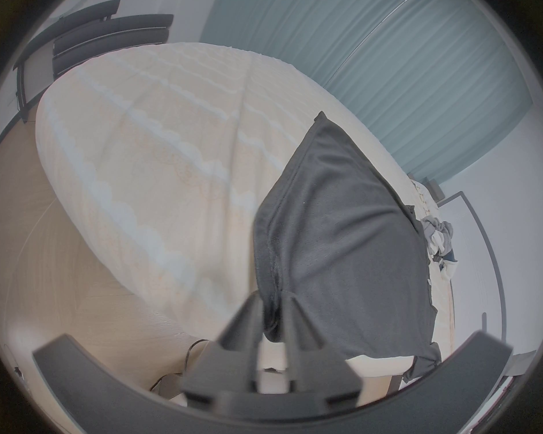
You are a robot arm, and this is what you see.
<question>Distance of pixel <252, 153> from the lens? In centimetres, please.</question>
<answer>15.3 cm</answer>
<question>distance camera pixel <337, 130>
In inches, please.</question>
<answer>11.8 in</answer>
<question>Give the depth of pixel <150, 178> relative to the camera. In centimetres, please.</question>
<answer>9.3 cm</answer>
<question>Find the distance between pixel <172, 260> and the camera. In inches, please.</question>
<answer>3.3 in</answer>
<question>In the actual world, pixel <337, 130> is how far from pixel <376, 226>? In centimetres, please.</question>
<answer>23.5 cm</answer>
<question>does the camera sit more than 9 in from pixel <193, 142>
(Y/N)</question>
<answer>N</answer>
